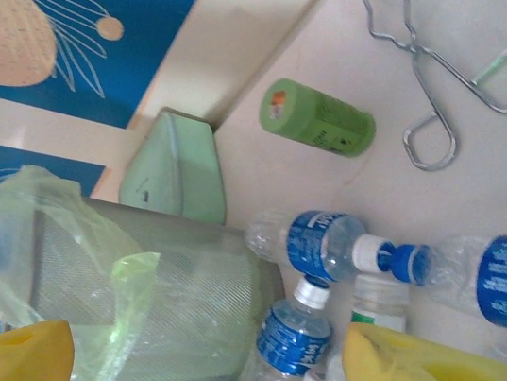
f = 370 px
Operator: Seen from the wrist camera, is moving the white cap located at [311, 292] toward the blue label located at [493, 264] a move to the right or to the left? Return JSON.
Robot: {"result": "right"}
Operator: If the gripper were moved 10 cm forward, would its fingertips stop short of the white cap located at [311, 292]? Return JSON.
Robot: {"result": true}
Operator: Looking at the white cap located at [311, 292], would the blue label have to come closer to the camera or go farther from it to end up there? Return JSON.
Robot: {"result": "farther"}
